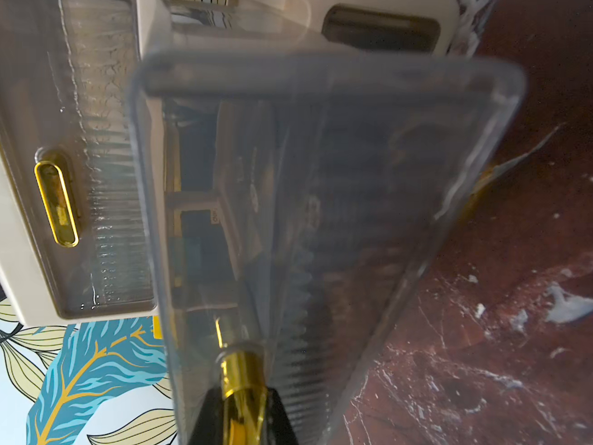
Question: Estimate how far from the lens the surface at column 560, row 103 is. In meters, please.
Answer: Estimated at 0.147 meters.

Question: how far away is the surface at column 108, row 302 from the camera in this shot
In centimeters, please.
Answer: The surface at column 108, row 302 sits about 19.1 centimeters away.

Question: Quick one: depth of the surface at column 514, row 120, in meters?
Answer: It's 0.162 meters away.

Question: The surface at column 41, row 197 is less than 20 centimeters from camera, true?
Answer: Yes.

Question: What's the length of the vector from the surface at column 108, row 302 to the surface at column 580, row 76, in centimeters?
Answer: ~26.3 centimeters

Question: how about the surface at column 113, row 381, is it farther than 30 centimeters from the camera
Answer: Yes.

